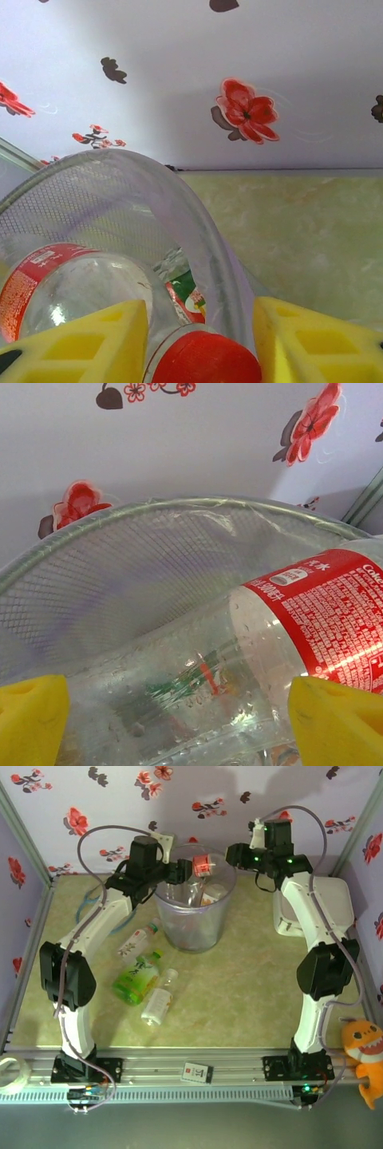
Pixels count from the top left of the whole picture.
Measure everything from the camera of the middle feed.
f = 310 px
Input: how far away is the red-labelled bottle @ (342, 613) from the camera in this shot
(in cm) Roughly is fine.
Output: 11 centimetres
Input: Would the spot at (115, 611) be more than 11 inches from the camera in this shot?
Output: no
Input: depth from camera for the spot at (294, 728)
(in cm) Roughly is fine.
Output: 9 centimetres
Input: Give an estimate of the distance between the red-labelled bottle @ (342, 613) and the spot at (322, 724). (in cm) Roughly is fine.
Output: 5 centimetres
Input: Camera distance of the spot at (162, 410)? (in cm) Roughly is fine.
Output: 31 centimetres
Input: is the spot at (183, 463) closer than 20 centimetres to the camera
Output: no
